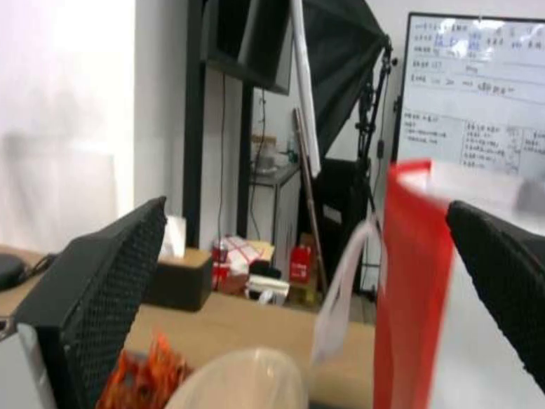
Roughly how far is the spot at pixel (83, 316) from the spot at pixel (198, 20) in the actual scene? about 89.5 cm
Camera-to-spot at pixel (502, 62) range? about 219.4 cm
Between the spot at pixel (317, 384) and the spot at pixel (298, 20), which is further from where the shot was taken? the spot at pixel (298, 20)
In this image, which is closer: the spot at pixel (83, 316) or the spot at pixel (198, 20)? the spot at pixel (83, 316)
Less than 49 cm between the lens and the spot at pixel (64, 121)? no
How far is the spot at pixel (301, 150) from where the picture was taken? about 267.6 cm
How far is it from the spot at pixel (298, 20) over to the spot at pixel (64, 121)? about 76.1 cm
